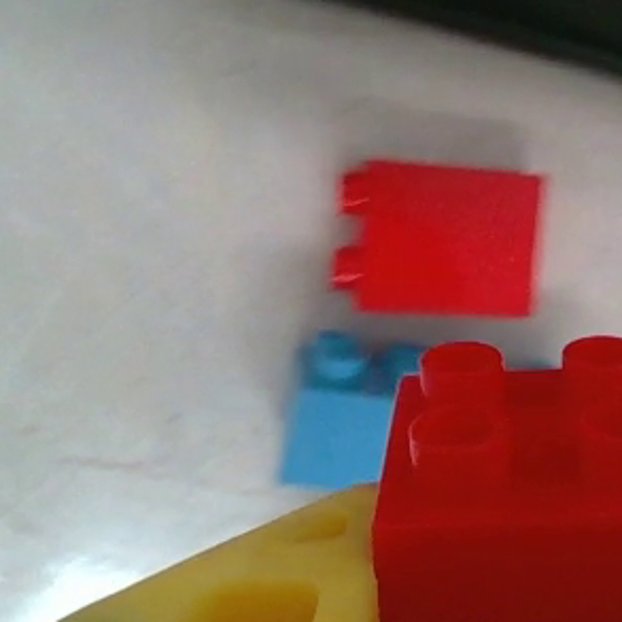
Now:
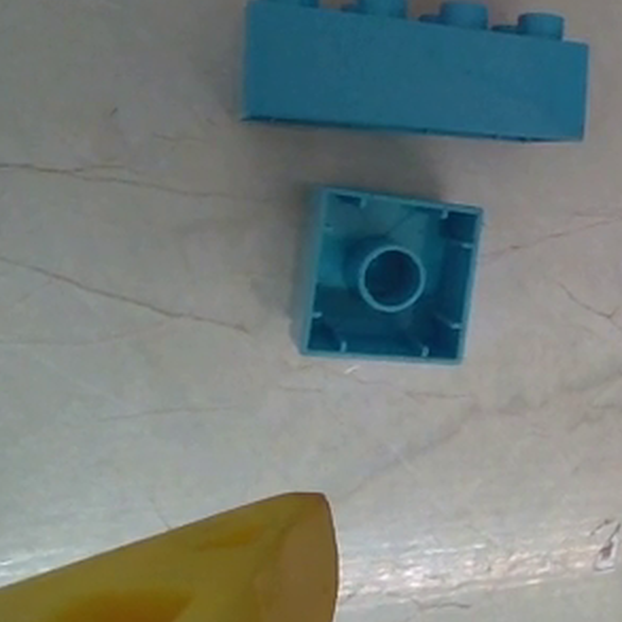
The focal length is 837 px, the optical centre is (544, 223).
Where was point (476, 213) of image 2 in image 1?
hidden
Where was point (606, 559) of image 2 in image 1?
out of view
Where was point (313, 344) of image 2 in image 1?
out of view
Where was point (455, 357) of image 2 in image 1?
out of view
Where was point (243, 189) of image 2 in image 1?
[279, 490]
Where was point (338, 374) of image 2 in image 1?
out of view
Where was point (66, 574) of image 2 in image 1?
on the gripper
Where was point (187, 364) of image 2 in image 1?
out of view
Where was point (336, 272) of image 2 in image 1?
hidden
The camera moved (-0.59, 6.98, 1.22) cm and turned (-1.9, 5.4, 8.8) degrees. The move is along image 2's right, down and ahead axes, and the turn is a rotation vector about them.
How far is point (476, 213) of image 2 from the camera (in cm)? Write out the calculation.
Same point in image 1: hidden, so can't triangulate
Estimated depth ≈ 16.4 cm
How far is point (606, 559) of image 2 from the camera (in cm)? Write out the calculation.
Same point in image 1: out of view, so can't triangulate
Estimated depth ≈ 20.9 cm
